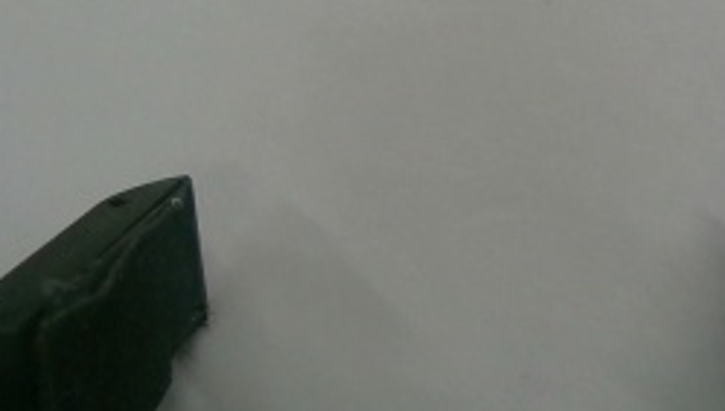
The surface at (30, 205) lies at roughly 124 millimetres from the camera.
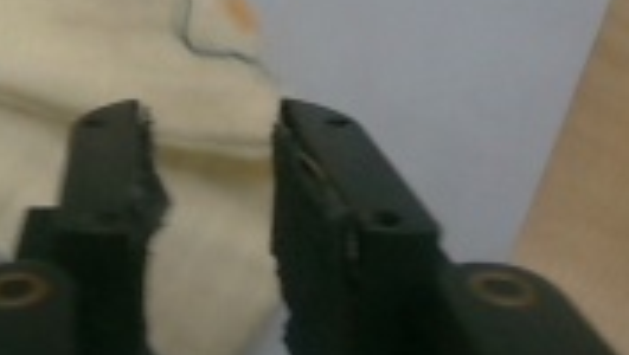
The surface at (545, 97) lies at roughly 180 millimetres from the camera.
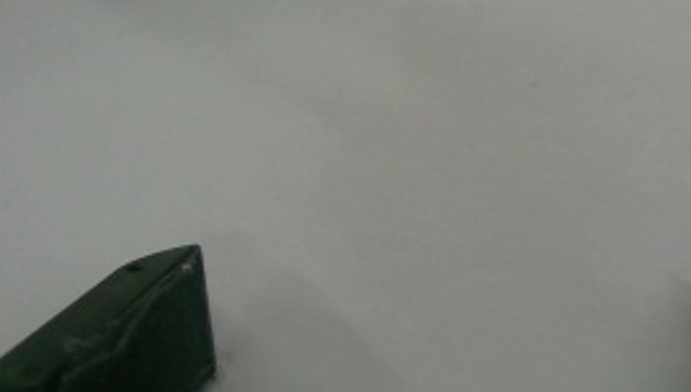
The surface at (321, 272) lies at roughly 118 millimetres from the camera.
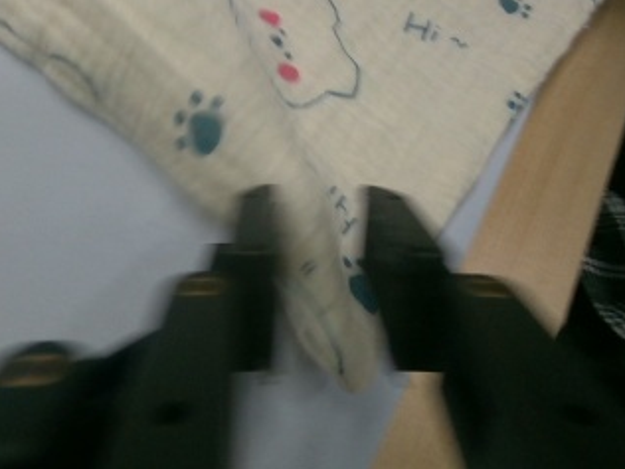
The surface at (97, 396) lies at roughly 60 millimetres from the camera.
